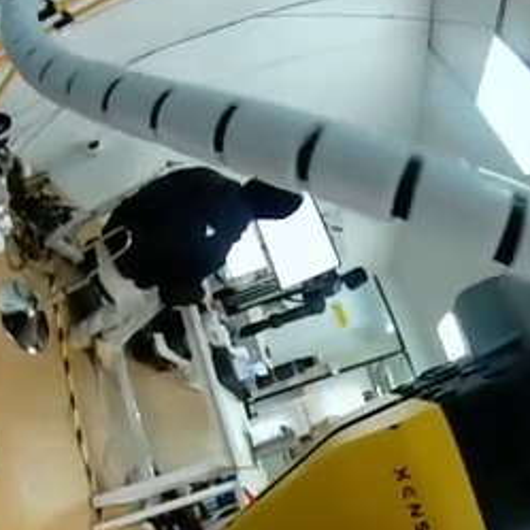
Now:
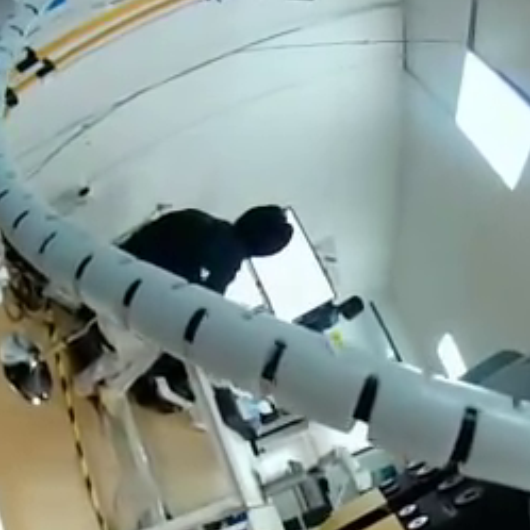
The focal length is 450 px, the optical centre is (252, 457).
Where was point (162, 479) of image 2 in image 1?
[153, 436]
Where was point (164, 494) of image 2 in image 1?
[154, 451]
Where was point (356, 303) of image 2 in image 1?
[360, 274]
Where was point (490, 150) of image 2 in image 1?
[509, 135]
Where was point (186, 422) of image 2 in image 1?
[180, 381]
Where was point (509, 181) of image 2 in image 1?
[525, 168]
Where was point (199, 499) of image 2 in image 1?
[188, 457]
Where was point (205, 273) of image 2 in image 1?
[212, 230]
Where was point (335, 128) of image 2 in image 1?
[353, 100]
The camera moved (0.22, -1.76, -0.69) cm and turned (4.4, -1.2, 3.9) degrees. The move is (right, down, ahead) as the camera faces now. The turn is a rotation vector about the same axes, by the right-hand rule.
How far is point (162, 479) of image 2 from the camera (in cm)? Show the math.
Match in image 1: (153, 436)
Lens distortion: small
With the camera's turn undone = (153, 436) rotated by (-4.4, 1.2, -3.9) degrees = (163, 477)
Disparity in y = 477 - 479 = -2 px, too small to triangulate
Depth ≈ 302.3 cm
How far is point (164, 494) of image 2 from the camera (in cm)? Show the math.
Match in image 1: (154, 451)
Lens distortion: small
With the camera's turn undone = (154, 451) rotated by (-4.4, 1.2, -3.9) degrees = (165, 492)
Disparity in y = 492 - 494 = -2 px, too small to triangulate
Depth ≈ 295.3 cm
